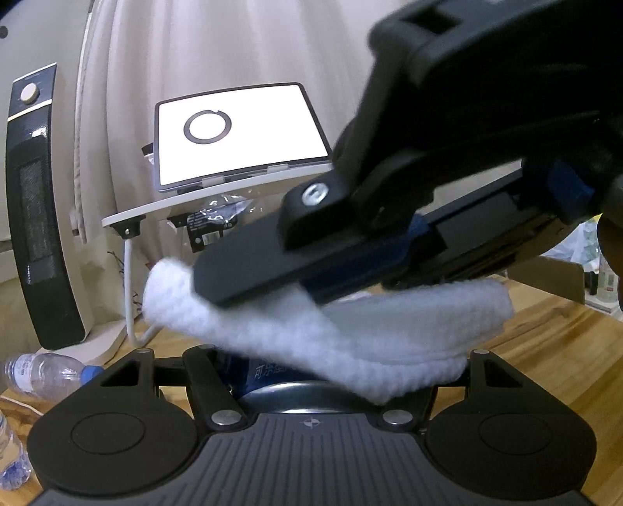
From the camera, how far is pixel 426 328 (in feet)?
0.236

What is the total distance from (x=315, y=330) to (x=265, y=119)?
1.288 feet

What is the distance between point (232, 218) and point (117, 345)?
38.9 cm

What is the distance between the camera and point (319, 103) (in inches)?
26.05

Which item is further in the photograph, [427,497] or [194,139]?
[194,139]

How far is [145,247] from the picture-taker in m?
0.717

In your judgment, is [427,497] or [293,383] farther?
[293,383]

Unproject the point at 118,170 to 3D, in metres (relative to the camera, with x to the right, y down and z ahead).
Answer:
(-0.520, -0.249, 0.636)

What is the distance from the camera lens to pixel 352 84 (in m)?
0.657

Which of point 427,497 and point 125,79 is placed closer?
point 427,497

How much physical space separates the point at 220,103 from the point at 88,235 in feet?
1.898

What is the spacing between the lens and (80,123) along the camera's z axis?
56.0 cm

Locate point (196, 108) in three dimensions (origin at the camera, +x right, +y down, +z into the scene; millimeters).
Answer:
(-171, -231, 369)

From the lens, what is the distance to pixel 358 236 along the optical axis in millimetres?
62

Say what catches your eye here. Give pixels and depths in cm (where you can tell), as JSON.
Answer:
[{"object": "pale curtain", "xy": [234, 47], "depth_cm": 61.2}, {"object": "dark packet", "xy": [212, 222], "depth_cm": 66.3}, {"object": "white paper tissue", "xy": [331, 331], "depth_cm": 7.0}, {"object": "tall black heater", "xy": [35, 218]}, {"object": "low white folding table", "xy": [164, 204], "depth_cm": 32.6}, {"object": "laptop", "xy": [238, 132], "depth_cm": 36.8}]

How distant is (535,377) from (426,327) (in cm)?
20.1

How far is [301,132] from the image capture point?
1.274ft

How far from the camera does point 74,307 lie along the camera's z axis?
360 millimetres
